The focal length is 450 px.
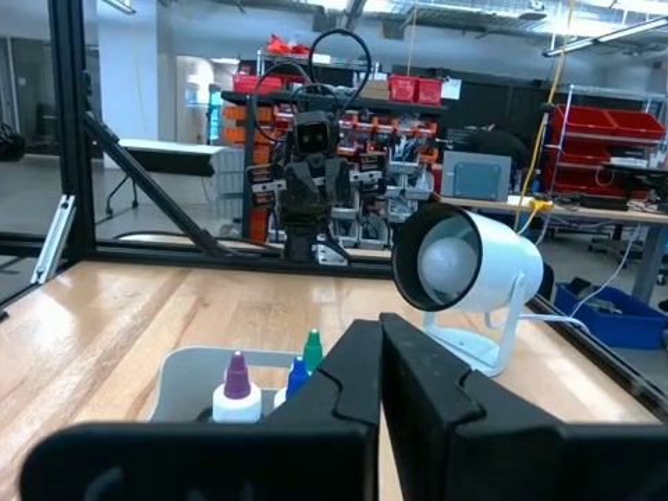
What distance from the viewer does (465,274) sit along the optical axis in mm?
462

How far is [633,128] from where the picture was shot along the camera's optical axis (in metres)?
3.673

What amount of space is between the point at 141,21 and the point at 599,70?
4.644m

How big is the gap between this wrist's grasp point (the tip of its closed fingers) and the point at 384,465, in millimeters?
282

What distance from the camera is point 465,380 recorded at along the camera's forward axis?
0.070 meters

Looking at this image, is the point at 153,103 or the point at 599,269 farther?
the point at 153,103

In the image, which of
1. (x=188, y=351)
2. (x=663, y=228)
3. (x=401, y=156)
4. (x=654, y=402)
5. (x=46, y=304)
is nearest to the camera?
(x=188, y=351)

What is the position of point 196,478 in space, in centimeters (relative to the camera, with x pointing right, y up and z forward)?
(-1.1, -1.8, 3.6)

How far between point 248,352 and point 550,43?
516.8 centimetres

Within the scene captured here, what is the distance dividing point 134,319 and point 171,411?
27.8 cm

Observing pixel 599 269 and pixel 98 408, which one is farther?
pixel 599 269

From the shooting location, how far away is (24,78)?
4.285 metres

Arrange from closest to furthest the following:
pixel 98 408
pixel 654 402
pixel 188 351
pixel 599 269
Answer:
pixel 188 351, pixel 98 408, pixel 654 402, pixel 599 269

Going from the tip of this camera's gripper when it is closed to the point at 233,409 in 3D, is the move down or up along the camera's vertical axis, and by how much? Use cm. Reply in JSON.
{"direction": "down", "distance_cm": 6.7}

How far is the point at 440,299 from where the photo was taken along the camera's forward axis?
47.8 cm

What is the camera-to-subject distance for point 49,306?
22.22 inches

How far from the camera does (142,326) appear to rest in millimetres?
537

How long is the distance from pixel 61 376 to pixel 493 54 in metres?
4.947

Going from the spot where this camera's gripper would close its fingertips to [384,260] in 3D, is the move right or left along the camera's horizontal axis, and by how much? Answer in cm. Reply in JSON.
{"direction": "right", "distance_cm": 8.0}

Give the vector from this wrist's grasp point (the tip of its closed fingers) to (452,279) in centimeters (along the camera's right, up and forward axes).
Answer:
(10.9, -1.0, 34.6)

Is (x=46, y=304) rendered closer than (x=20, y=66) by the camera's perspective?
Yes

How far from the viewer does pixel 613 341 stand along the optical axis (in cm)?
233.6

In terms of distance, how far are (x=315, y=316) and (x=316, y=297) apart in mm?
74

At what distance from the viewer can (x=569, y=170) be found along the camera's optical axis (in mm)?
3809

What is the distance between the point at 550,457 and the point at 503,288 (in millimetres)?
453

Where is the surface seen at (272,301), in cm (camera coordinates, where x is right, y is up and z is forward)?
(-8.9, -7.2, 64.4)

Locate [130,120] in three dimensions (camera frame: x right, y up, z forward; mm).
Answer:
(-2153, 1372, 4746)
